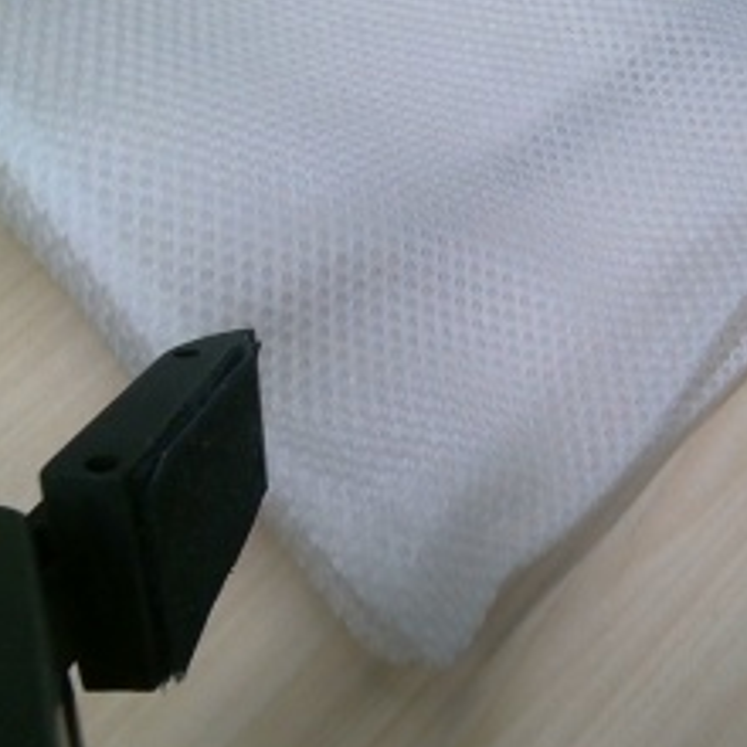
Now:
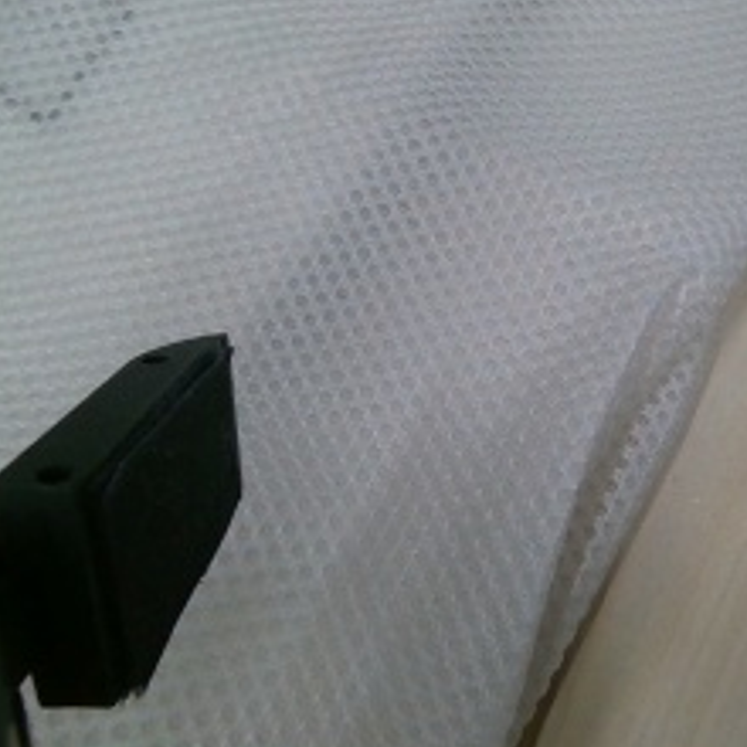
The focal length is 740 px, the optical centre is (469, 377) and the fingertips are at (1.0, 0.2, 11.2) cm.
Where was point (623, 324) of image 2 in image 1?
out of view
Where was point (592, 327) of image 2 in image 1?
out of view
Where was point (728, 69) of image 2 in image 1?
out of view
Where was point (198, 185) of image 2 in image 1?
[514, 20]
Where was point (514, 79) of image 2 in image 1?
out of view
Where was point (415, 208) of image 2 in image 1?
[674, 83]
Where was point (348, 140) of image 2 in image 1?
[637, 23]
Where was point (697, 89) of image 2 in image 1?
out of view
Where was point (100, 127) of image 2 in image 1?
out of view
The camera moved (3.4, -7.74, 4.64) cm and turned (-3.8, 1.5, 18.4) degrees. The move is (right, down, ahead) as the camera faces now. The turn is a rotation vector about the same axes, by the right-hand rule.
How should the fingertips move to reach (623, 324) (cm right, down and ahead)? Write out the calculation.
Match in image 1: out of view, so can't triangulate
Depth by eye: about 15.9 cm
Right of the camera = (x - centre x) * depth / focal length = (623 - 469) * 15.9 / 740 = 3.3 cm
Down from the camera = (y - centre y) * depth / focal length = (324 - 377) * 15.9 / 740 = -1.1 cm
Offset = (right, down, depth) - fingertips = (3.3, -1.1, 15.9) - (1.0, 0.2, 11.2) = (2.3, -1.3, 4.7) cm
Between the fingers? no
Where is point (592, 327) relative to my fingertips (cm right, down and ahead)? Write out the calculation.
Match in image 1: out of view, so can't triangulate
Depth by eye: about 15.9 cm
Right of the camera = (x - centre x) * depth / focal length = (592 - 469) * 15.9 / 740 = 2.6 cm
Down from the camera = (y - centre y) * depth / focal length = (327 - 377) * 15.9 / 740 = -1.1 cm
Offset = (right, down, depth) - fingertips = (2.6, -1.1, 15.9) - (1.0, 0.2, 11.2) = (1.6, -1.3, 4.7) cm
Between the fingers? no
